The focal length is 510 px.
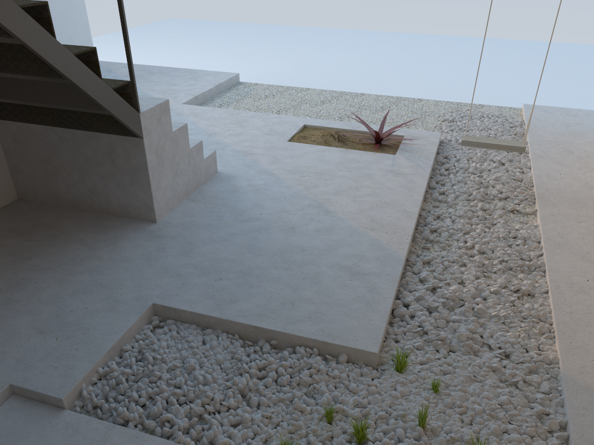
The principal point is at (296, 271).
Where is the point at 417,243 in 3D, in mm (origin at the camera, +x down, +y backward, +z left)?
(-188, -3465, -814)

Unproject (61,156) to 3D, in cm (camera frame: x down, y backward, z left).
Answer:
(-76, -338, 156)

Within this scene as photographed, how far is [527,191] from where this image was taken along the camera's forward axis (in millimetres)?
4183

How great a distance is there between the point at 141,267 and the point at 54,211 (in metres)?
1.04

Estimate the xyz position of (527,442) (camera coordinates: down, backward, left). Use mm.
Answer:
(695, -2073, -933)

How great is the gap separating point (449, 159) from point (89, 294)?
343 centimetres

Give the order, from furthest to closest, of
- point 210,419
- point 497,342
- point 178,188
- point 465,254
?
point 178,188 → point 465,254 → point 497,342 → point 210,419

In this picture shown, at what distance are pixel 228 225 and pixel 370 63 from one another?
9.17 metres

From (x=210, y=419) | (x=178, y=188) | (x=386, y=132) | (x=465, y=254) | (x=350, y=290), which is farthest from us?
(x=386, y=132)

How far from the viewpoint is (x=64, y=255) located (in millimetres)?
3076

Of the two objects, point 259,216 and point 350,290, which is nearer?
point 350,290

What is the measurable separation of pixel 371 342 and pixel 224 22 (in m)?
16.0

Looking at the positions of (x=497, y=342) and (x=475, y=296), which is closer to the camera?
(x=497, y=342)

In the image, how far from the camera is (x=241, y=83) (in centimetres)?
707

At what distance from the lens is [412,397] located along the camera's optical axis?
88.6 inches

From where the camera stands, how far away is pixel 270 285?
2837 mm

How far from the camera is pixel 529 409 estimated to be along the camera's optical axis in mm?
2218

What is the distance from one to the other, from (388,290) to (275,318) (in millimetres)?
666

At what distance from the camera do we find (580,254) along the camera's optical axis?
3.26 meters

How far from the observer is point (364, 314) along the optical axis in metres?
2.63

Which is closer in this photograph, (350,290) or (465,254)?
(350,290)

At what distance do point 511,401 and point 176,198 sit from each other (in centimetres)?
250

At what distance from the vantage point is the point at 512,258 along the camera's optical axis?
3.26 meters
